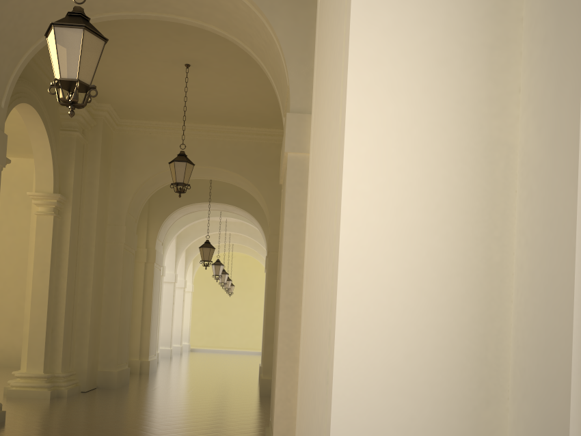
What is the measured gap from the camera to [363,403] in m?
1.78

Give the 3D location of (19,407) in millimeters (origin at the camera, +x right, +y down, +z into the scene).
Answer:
(-4934, 3423, 10434)

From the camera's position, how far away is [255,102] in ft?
44.7

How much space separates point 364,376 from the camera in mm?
1792

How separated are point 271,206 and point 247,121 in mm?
2099

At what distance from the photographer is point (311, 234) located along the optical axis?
2.92 m

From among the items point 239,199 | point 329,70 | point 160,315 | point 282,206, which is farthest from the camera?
point 160,315

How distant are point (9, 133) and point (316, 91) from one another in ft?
52.7

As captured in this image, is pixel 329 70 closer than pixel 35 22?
Yes

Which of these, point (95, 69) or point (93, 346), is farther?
point (93, 346)

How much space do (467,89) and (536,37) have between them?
0.23 m

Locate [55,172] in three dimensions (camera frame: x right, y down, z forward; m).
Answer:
(-4.97, -0.94, 12.81)

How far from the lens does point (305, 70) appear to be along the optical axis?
6748 mm

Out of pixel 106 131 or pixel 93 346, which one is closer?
pixel 93 346

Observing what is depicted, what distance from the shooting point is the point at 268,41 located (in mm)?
7240

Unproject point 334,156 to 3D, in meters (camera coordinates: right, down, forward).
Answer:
(0.15, -0.21, 2.16)

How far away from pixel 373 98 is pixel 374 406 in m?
0.96

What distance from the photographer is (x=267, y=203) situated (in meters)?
15.1

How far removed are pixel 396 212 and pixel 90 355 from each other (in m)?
13.0

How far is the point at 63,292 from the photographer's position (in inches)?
501

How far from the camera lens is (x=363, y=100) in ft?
6.39

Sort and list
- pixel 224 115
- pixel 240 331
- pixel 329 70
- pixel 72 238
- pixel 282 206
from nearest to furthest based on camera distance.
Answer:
pixel 329 70 < pixel 282 206 < pixel 72 238 < pixel 224 115 < pixel 240 331

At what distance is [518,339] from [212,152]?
1389 cm
